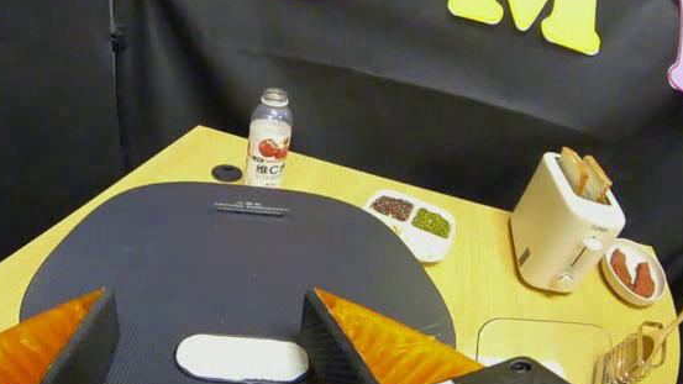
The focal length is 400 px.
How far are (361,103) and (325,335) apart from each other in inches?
26.17

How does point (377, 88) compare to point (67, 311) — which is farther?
point (377, 88)

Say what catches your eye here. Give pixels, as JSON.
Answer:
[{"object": "dark round rice cooker", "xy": [227, 272]}]

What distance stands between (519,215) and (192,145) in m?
0.597

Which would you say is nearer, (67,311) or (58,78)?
(67,311)

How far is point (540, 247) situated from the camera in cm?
52.2

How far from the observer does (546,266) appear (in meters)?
0.507

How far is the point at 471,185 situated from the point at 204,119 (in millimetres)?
608

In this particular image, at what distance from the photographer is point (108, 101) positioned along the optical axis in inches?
29.38

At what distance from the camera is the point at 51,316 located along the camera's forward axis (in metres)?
0.106

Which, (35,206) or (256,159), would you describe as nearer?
(256,159)

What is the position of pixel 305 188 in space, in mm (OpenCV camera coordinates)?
(-58, -7, 643)

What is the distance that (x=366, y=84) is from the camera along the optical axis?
0.730 m

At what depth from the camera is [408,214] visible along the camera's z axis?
24.56 inches

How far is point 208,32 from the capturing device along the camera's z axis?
69.9 cm

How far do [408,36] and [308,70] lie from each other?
0.210 metres

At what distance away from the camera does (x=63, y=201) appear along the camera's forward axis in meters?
0.756

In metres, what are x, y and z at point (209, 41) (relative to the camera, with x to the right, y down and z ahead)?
(-0.257, -0.346, 0.708)
